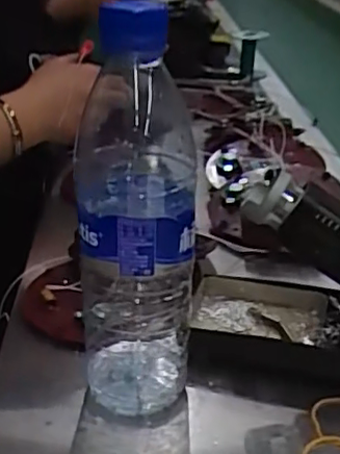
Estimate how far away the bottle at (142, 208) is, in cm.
35.9
